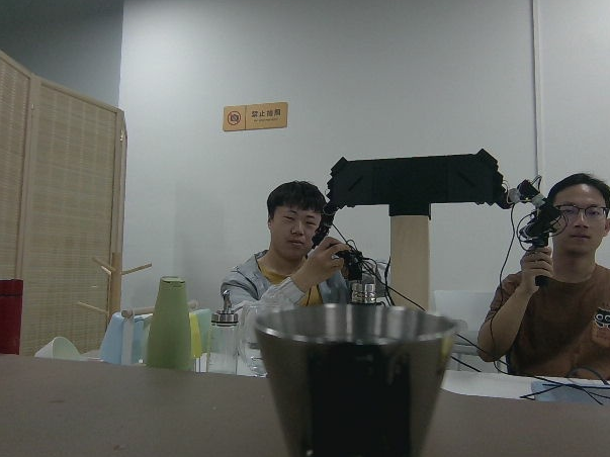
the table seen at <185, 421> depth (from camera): 0.45 metres.
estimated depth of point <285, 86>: 2.76 metres.
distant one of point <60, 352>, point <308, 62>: Point <308, 62>.
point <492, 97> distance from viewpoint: 2.46 metres.
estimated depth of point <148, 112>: 2.99 metres.
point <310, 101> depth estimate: 2.71 metres.
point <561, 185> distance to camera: 1.48 metres.
